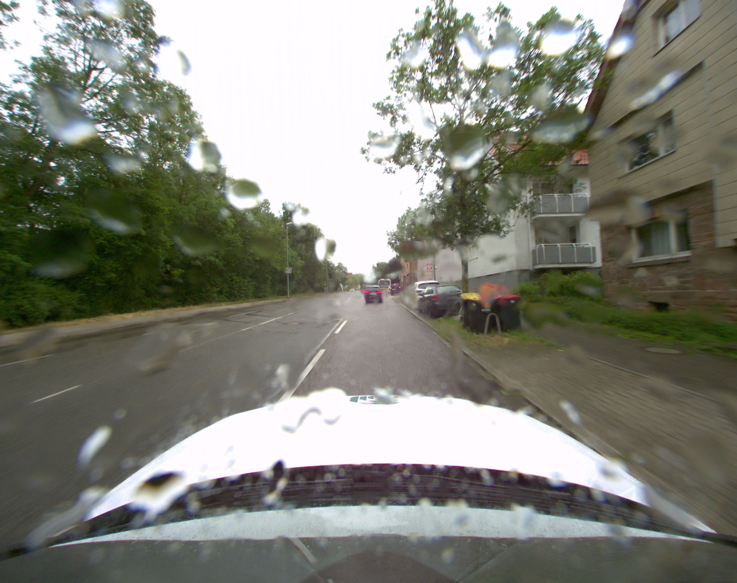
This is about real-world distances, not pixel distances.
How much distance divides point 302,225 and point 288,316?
46.8 metres

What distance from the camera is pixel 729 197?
20.8ft

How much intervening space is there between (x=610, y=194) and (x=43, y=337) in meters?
19.3

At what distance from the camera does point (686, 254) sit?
775cm

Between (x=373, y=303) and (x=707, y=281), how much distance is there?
17.6 meters

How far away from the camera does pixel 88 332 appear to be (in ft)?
36.3

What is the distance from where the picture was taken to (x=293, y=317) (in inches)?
518

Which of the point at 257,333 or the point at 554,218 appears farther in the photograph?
the point at 554,218

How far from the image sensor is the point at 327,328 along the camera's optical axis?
10.2 meters

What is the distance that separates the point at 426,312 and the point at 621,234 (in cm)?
818

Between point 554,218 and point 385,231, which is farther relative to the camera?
point 385,231

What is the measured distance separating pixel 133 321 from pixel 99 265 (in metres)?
4.73

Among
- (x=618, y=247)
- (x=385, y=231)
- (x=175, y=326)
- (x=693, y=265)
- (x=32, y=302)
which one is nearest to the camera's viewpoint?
(x=693, y=265)

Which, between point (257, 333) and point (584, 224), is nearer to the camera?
point (257, 333)

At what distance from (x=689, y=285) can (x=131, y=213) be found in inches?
908

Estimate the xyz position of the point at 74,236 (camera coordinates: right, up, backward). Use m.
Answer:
(-15.59, 2.88, -15.76)

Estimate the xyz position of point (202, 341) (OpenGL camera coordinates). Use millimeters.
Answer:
(-4464, -1305, -8046)

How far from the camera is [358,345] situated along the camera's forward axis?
7.29m

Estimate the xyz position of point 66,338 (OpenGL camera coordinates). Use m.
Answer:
(-10.05, -1.53, -9.98)

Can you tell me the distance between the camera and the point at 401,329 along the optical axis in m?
9.77

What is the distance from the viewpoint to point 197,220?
1021 inches

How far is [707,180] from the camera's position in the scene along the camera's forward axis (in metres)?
6.90

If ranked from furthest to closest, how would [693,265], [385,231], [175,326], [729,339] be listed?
[385,231]
[175,326]
[693,265]
[729,339]
